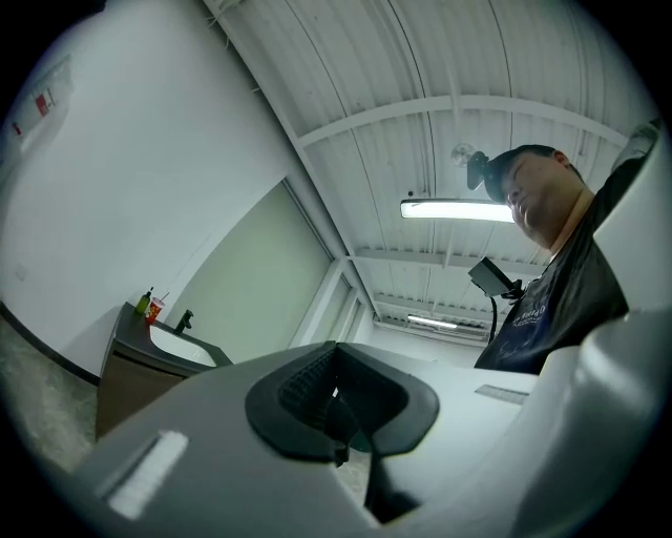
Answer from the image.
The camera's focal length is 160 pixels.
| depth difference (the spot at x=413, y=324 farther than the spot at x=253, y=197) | 3.11 m |
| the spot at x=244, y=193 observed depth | 1.20 m |
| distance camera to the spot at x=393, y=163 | 1.38 m |
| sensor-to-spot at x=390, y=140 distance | 1.20 m |
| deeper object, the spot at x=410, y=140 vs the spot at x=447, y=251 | The spot at x=447, y=251 |
